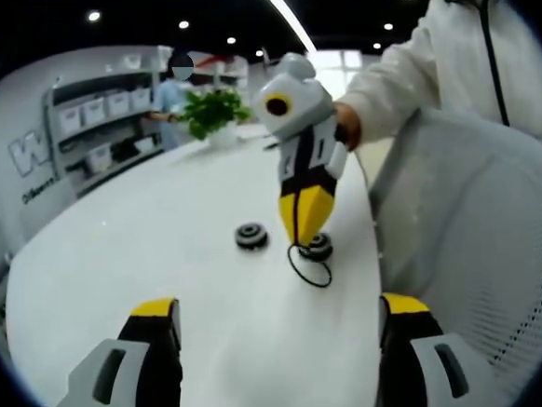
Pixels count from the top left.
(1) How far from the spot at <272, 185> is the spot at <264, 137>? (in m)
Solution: 0.687
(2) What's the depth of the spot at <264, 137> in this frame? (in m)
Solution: 1.035
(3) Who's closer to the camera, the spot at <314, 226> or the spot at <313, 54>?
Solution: spot at <314, 226>
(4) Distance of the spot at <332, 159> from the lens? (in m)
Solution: 0.163
